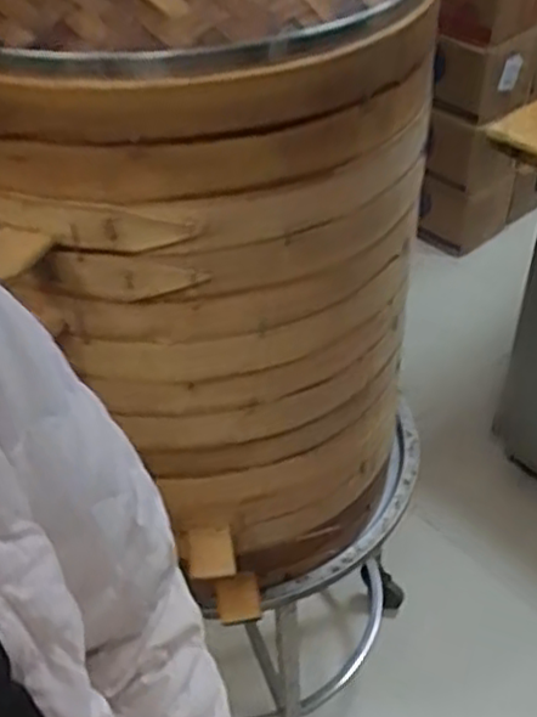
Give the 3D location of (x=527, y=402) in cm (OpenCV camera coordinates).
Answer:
(58.3, 10.1, 179.6)

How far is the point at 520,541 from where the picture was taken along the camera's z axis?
1.718 meters

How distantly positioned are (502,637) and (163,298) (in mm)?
1197

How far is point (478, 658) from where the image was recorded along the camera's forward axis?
61.54 inches

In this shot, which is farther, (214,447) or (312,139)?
(214,447)

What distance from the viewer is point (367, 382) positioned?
0.905m

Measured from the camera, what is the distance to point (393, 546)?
1716mm

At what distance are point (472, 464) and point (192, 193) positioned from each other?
1392 millimetres

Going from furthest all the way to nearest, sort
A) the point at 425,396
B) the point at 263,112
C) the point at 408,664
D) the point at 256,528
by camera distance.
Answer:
the point at 425,396 → the point at 408,664 → the point at 256,528 → the point at 263,112

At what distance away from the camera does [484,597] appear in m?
1.623

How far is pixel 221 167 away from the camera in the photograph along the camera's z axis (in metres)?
0.632

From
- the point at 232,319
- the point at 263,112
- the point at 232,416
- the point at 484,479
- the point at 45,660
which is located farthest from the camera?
the point at 484,479

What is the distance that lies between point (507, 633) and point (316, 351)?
1.051 m

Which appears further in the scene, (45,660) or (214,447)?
(214,447)

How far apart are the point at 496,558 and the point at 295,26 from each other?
134.3 cm

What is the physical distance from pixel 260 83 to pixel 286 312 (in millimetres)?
205

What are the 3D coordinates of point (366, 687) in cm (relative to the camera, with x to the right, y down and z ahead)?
(20.0, 67.1, 160.1)

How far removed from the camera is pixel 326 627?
1.662 m

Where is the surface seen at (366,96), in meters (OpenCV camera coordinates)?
(0.077, -0.202, 0.646)

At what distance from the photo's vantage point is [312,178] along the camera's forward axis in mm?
667

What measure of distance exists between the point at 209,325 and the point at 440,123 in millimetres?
1838

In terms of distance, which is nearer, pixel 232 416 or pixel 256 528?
pixel 232 416

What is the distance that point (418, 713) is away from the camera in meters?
1.554
